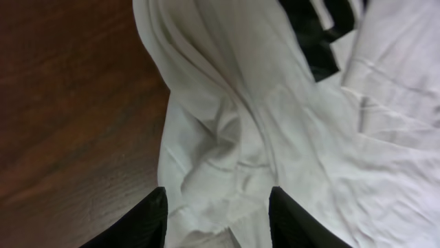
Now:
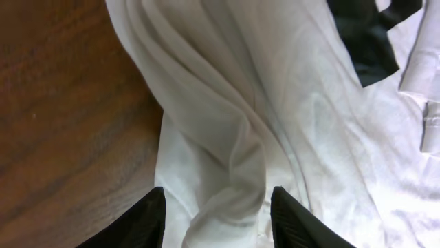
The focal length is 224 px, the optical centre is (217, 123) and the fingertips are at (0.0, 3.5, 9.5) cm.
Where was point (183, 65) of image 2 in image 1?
[188, 59]
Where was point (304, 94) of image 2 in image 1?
[272, 85]
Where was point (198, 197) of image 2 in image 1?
[192, 158]
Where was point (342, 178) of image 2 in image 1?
[299, 148]
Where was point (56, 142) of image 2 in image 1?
[87, 115]
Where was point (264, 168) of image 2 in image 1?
[241, 134]
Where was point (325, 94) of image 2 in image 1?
[287, 86]
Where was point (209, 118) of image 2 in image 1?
[202, 99]
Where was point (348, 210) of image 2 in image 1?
[305, 173]
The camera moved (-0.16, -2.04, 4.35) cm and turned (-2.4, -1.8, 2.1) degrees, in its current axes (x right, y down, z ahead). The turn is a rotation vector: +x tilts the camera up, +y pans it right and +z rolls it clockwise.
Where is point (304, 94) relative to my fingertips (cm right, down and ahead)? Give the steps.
In image 1: (272, 85)
Lens distortion: small
Corrected for the turn = (272, 85) rotated by (2.4, 1.8, -2.1) degrees = (278, 73)
Disparity in x = 278 - 304 = -26 px
Pixels from centre = 278 - 217 = 61 px
Depth = (focal length * move right - pixels from centre * move ahead) / disparity = (224 * (-0.16) - 61 * 4.35) / (-26) = (-35.84 - 265.35) / (-26) = -301.19 / (-26) = 11.6 cm
Right of the camera = (x - centre x) * depth / focal length = (304 - 217) * 11.6 / 224 = 4.5 cm
Down from the camera = (y - centre y) * depth / focal length = (94 - 123) * 11.6 / 224 = -1.5 cm
Offset = (right, down, depth) - fingertips = (4.5, -1.5, 11.6) - (0.0, 3.5, 9.5) = (4.5, -5.0, 2.1) cm
Would closing now pinch that exact spot? no
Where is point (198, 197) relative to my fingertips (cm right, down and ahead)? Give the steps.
In image 1: (192, 158)
Lens distortion: small
Corrected for the turn = (192, 158) rotated by (2.4, 1.8, -2.1) degrees = (200, 149)
Disparity in y = 149 - 197 = -48 px
Pixels from centre = 149 - 123 = 26 px
Depth = (focal length * move down - pixels from centre * move ahead) / disparity = (224 * (-2.04) - 26 * 4.35) / (-48) = (-456.96 - 113.1) / (-48) = -570.06 / (-48) = 11.9 cm
Right of the camera = (x - centre x) * depth / focal length = (198 - 217) * 11.9 / 224 = -1.0 cm
Down from the camera = (y - centre y) * depth / focal length = (197 - 123) * 11.9 / 224 = 3.9 cm
Offset = (right, down, depth) - fingertips = (-1.0, 3.9, 11.9) - (0.0, 3.5, 9.5) = (-1.0, 0.4, 2.4) cm
Would closing now pinch that exact spot? no
